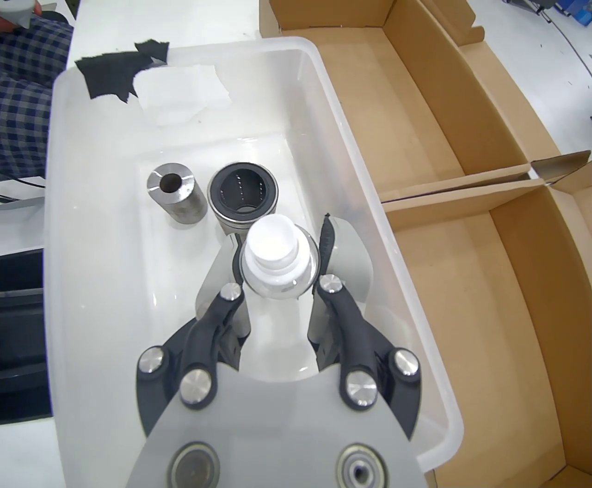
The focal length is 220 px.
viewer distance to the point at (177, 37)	289 mm
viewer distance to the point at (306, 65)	176 mm
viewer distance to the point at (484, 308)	225 mm
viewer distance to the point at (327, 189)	192 mm
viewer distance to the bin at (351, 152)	148 mm
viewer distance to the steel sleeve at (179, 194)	175 mm
